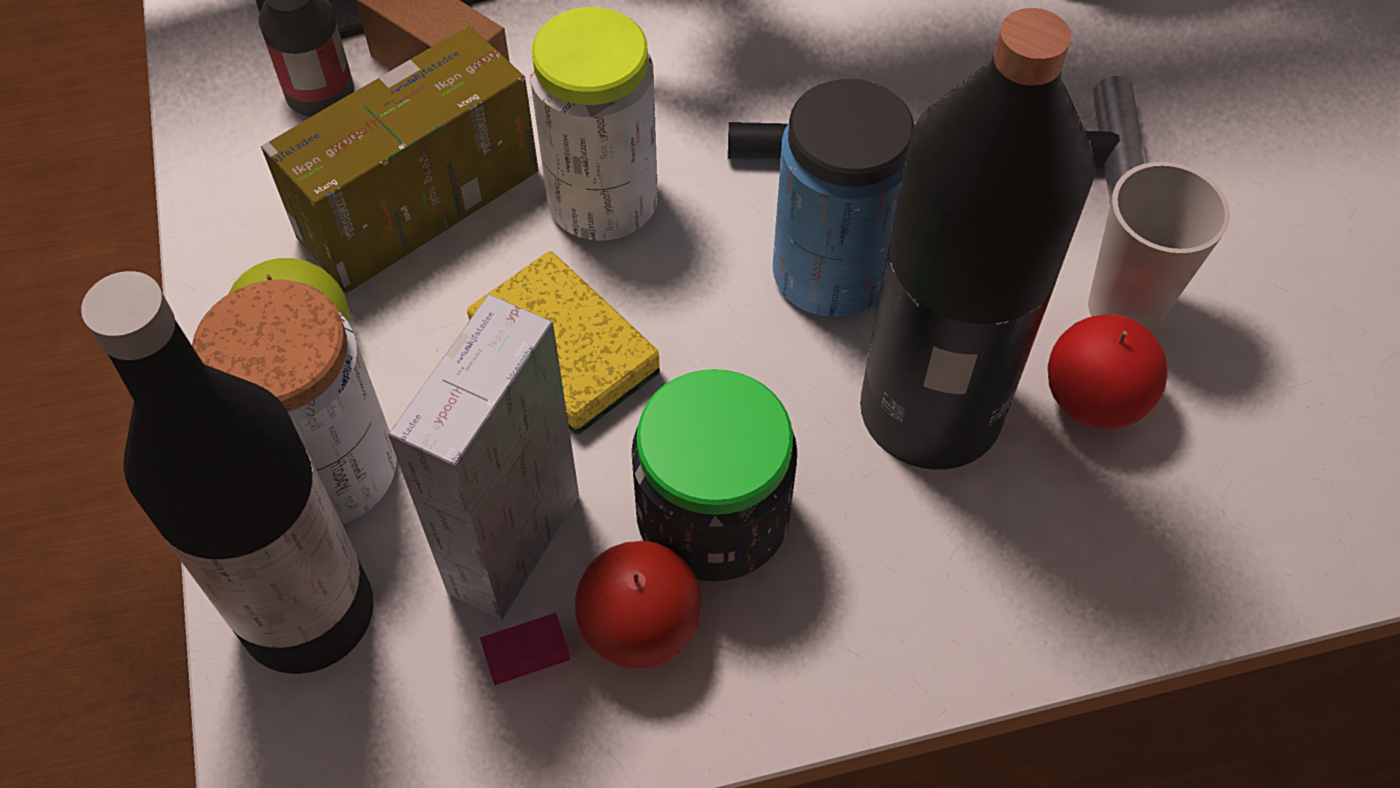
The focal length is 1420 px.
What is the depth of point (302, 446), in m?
0.664
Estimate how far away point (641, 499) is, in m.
0.770
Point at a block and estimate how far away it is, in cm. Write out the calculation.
Pixel: (525, 648)
Edges: (487, 661), (563, 636)
Apparent size = sqrt((563 - 487)**2 + (661 - 636)**2) = 80 px
Real size ~ 4.3 cm
Distance from the camera = focal length * real size / apparent size = 1420 * 4.3 / 80 = 76.3 cm
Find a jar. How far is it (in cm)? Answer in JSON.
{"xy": [839, 195], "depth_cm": 79.9}
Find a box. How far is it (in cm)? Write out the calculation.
Pixel: (405, 157)
Edges: (368, 84), (450, 226)
Apparent size = sqrt((450 - 368)**2 + (226 - 84)**2) = 164 px
Real size ~ 10.5 cm
Distance from the camera = focal length * real size / apparent size = 1420 * 10.5 / 164 = 90.9 cm
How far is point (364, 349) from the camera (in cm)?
89.2
